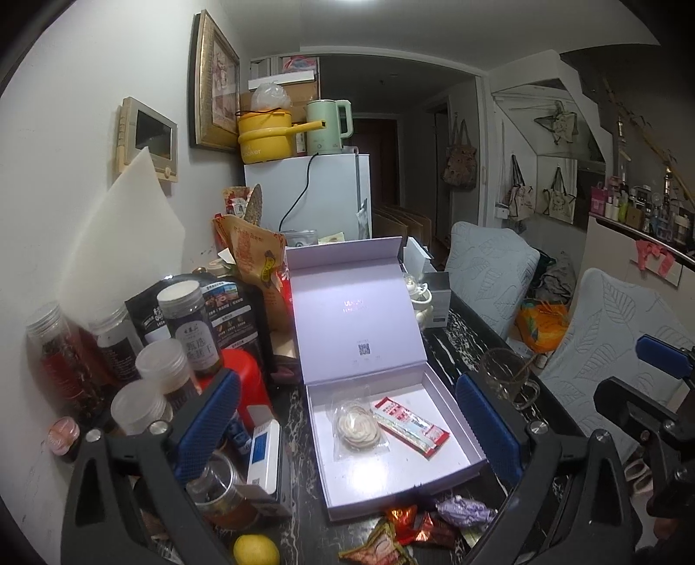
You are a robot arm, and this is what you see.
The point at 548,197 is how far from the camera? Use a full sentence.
In this image, the depth of the point at 548,197 is roughly 1824 millimeters.
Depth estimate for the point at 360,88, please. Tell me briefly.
The depth of the point at 360,88 is 2148 millimeters.
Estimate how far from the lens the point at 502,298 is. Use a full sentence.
The point at 502,298 appears at a camera distance of 733 millimeters.
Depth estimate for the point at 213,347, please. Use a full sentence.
Along the camera's viewing axis, the point at 213,347 is 307 millimeters out.
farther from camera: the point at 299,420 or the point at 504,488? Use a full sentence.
In terms of distance to the camera, between the point at 299,420 and the point at 504,488 the larger belongs to the point at 299,420.
